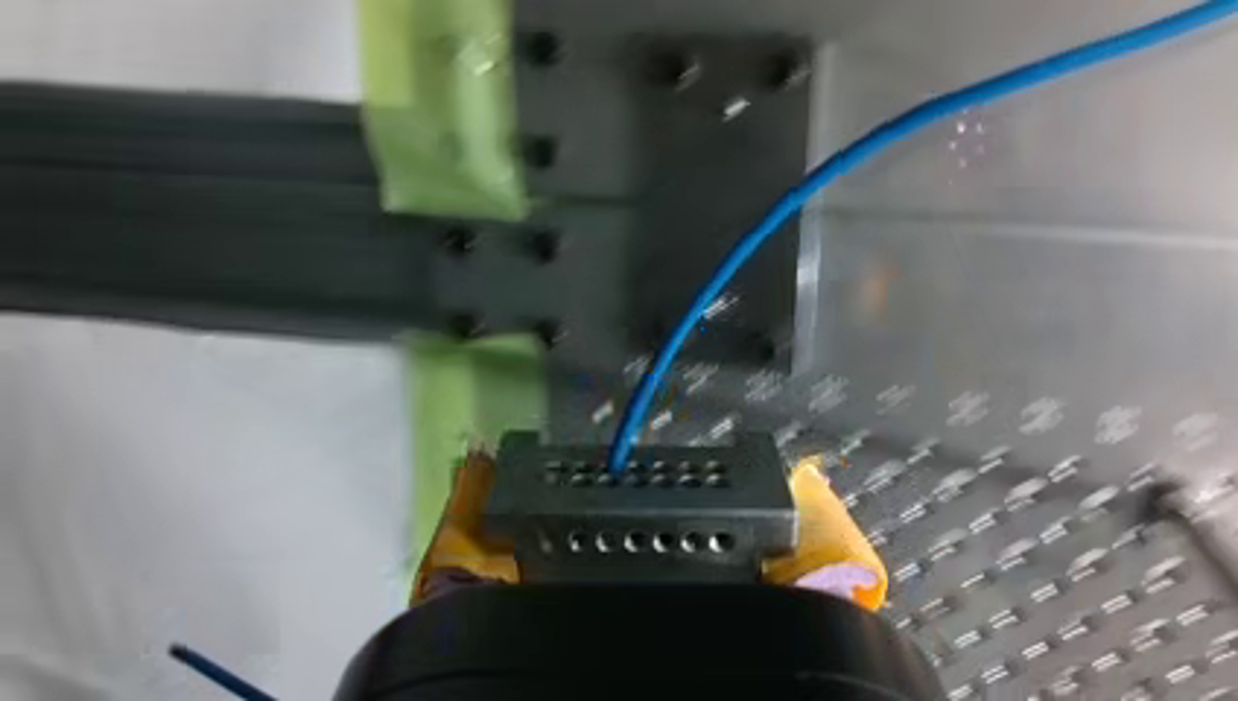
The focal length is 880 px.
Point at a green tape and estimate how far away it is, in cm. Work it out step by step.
Location: (439, 112)
Edges: (363, 114), (514, 107)
Span in pixels = √((514 − 363)² + (114 − 107)²) = 151 px
True span ≈ 5.0 cm
Distance from the camera = focal length × true span / span in pixels = 880 × 5.0 / 151 = 29.1 cm
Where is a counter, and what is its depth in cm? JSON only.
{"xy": [1023, 439], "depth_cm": 25.8}
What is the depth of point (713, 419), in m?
0.28
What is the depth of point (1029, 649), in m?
0.27
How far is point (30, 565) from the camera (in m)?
0.40
